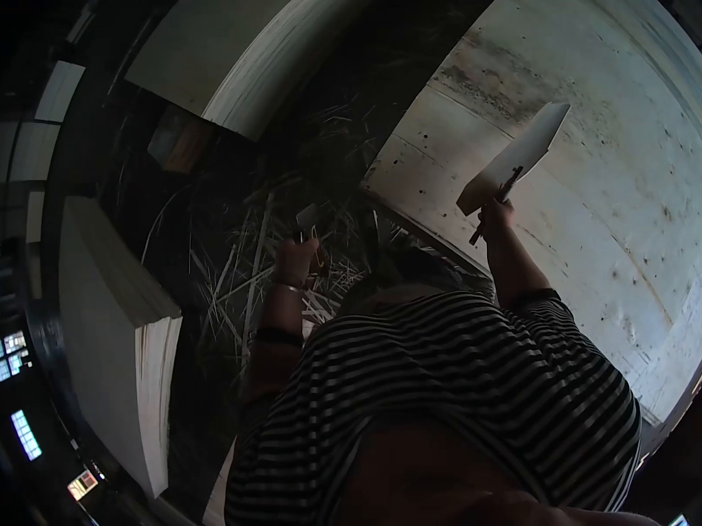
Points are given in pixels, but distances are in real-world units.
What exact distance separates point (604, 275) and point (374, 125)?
117.2cm

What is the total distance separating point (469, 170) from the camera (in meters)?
0.590

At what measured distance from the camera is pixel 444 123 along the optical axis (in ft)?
1.890

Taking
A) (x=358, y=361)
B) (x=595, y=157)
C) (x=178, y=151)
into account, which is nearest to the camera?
(x=358, y=361)

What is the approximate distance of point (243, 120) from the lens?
1.009 metres

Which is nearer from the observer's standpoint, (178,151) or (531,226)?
(531,226)

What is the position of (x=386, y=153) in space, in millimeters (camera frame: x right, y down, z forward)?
(83, -270, 625)

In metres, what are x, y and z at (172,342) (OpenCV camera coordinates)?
(-0.828, 0.348, 0.999)

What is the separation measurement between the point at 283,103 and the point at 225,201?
2.114 feet

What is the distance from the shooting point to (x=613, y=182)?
452 mm

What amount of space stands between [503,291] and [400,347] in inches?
10.42

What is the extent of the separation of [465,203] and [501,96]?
1.087 ft

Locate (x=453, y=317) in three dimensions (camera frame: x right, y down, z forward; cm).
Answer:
(9.4, 5.1, 23.5)

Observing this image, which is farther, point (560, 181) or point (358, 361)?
point (560, 181)

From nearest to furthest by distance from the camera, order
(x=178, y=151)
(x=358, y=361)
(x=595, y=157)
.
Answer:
(x=358, y=361) → (x=595, y=157) → (x=178, y=151)

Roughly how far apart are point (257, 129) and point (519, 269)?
1.274m

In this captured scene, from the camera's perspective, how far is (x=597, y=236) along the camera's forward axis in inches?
19.96

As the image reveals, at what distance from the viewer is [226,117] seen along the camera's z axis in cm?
90.4

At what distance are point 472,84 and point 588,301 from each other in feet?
2.261

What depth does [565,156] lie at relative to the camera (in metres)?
0.495

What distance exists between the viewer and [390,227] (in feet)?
4.200

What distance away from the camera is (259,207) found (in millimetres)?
1383
